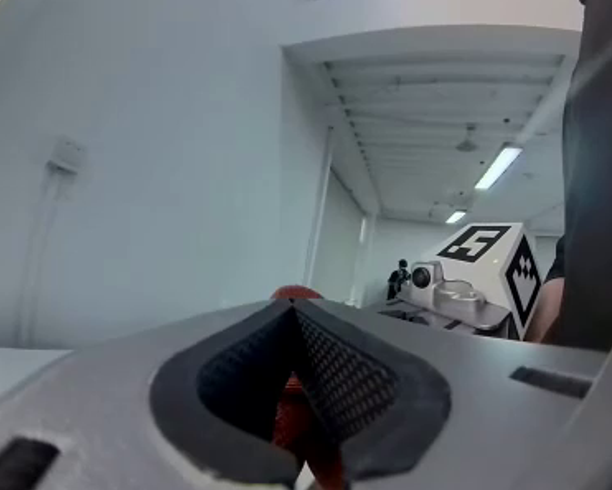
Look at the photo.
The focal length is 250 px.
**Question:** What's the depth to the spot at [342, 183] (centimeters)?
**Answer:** Approximately 329.7 cm.

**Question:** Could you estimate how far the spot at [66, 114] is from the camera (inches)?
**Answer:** Approximately 16.8 in.

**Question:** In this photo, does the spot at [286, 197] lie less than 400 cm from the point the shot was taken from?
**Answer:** Yes.

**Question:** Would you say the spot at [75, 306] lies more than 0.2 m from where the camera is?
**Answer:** Yes.

